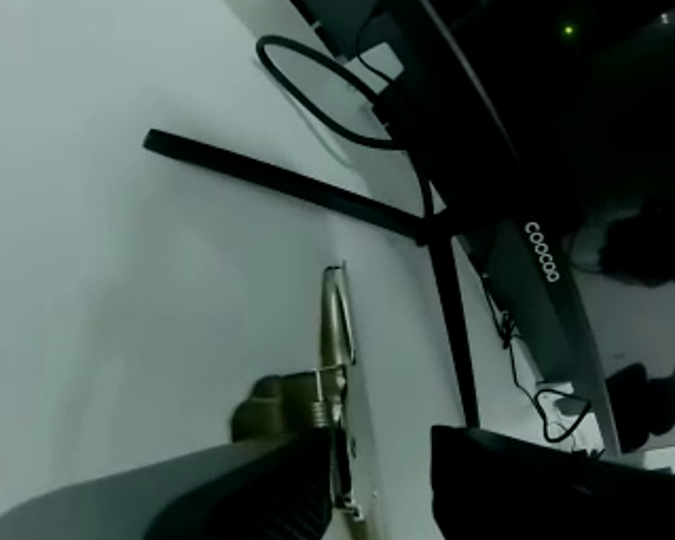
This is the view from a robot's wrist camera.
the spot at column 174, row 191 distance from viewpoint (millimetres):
131
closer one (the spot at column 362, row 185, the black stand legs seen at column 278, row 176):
black stand legs seen at column 278, row 176
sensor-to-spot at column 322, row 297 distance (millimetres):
173
